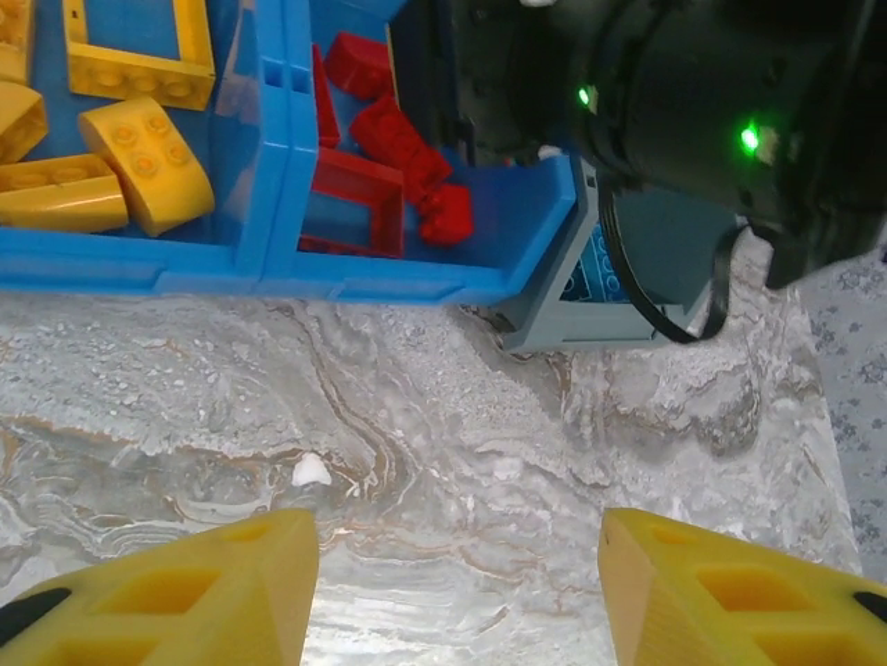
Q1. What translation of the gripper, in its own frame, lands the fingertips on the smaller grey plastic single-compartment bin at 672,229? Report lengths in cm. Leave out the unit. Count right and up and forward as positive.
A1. +16.1, -3.3, +33.3

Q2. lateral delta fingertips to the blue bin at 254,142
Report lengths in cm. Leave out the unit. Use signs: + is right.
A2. -8.2

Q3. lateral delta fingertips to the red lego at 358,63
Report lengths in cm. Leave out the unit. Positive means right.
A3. -6.2

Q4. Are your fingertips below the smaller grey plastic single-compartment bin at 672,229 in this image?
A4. yes

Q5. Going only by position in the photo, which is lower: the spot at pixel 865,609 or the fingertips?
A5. the spot at pixel 865,609

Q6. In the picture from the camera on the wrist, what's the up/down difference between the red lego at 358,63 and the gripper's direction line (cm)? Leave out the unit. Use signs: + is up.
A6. +7.8

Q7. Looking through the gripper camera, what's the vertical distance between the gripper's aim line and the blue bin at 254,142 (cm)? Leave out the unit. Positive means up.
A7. +4.8

